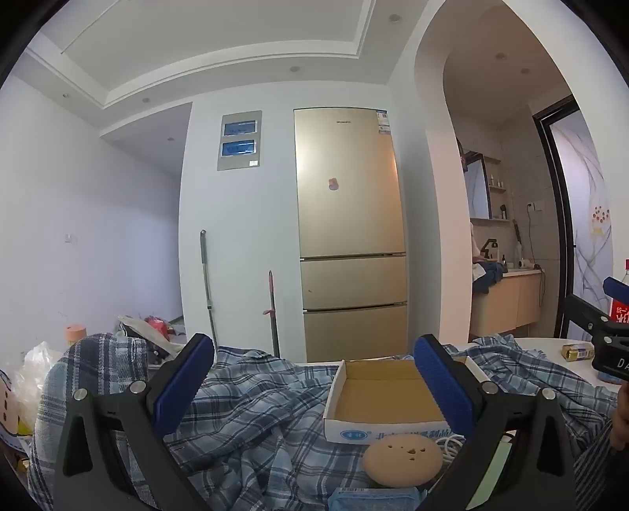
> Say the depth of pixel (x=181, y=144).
2.37 metres
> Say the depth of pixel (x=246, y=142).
1.61 metres
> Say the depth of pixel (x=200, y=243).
1.62 metres
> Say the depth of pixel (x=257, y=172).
1.62 metres
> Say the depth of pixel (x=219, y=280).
1.63 metres
